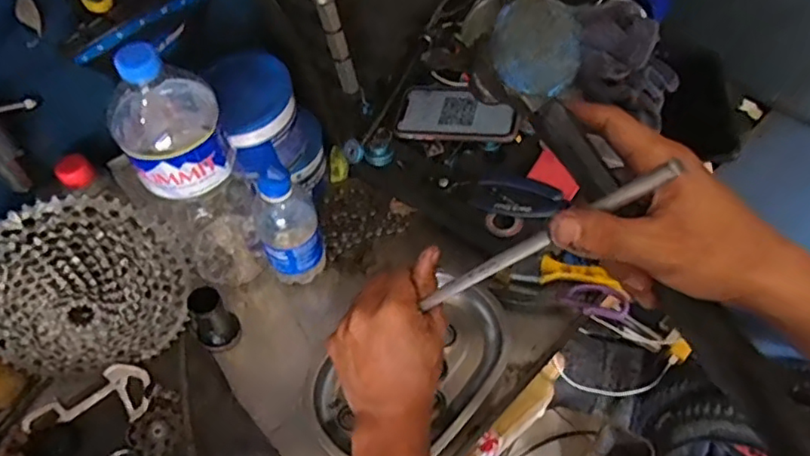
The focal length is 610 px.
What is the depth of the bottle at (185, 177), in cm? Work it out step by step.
Endpoints: (135, 42), (225, 285)
Actual size ≈ 24.8 cm
Apparent size = √((225 - 135)² + (285 - 42)²) = 259 px
Distance = focal length × actual size / apparent size = 610 × 24.8 / 259 = 58.4 cm
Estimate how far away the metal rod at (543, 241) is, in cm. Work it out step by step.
Endpoints: (419, 304), (681, 166)
Actual size ≈ 18.0 cm
Apparent size = √((681 - 419)² + (304 - 166)²) = 296 px
Distance = focal length × actual size / apparent size = 610 × 18.0 / 296 = 37.1 cm
